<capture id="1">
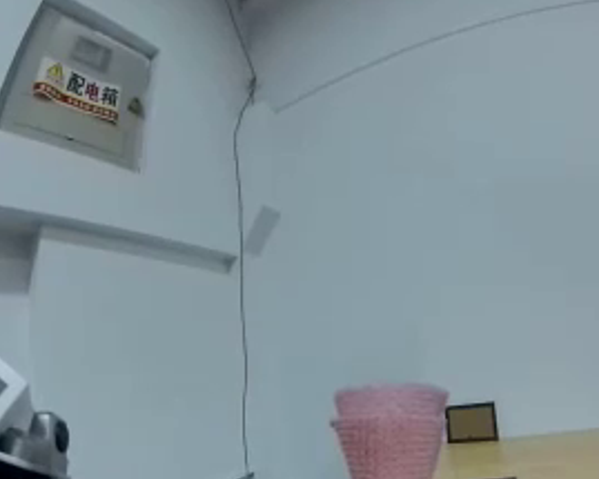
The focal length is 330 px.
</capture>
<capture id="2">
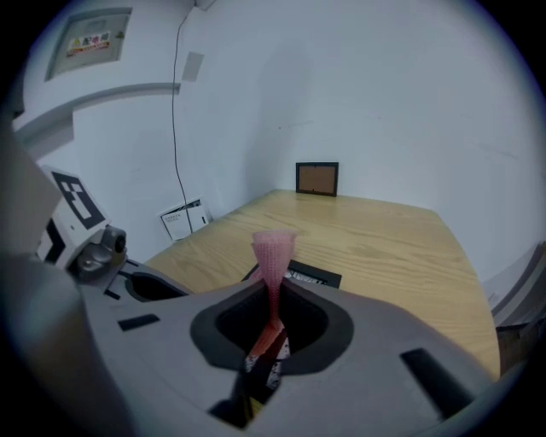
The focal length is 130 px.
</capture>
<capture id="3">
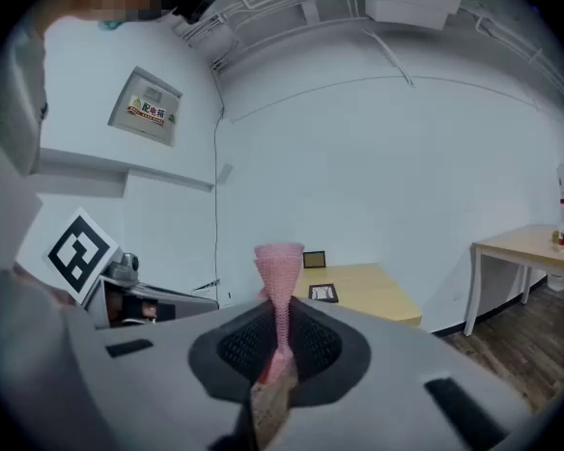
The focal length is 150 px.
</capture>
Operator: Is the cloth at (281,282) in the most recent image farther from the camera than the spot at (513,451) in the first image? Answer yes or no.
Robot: no
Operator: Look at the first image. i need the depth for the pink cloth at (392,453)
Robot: 8.0 centimetres
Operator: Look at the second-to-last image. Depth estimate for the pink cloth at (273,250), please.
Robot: 10.0 centimetres
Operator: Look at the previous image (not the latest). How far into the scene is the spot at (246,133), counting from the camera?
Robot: 51.7 centimetres
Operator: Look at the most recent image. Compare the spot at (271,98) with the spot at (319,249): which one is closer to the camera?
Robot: the spot at (319,249)
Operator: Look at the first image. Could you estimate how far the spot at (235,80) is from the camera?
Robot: 169.2 centimetres
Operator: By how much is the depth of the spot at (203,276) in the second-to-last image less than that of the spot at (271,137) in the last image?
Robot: 92.3 centimetres
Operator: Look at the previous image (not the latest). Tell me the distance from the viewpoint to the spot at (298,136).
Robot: 40.2 centimetres
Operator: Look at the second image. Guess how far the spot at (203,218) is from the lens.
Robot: 75.2 centimetres
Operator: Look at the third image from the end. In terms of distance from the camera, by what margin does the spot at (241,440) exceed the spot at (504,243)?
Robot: 24.4 centimetres
